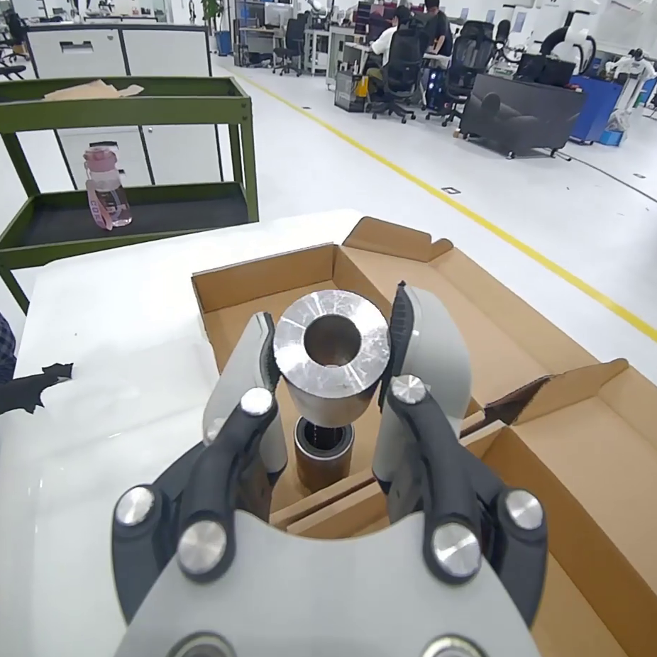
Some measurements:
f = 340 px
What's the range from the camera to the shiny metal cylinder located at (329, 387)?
The shiny metal cylinder located at (329, 387) sits about 0.103 m away.
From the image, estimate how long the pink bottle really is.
I'd say 0.216 m.
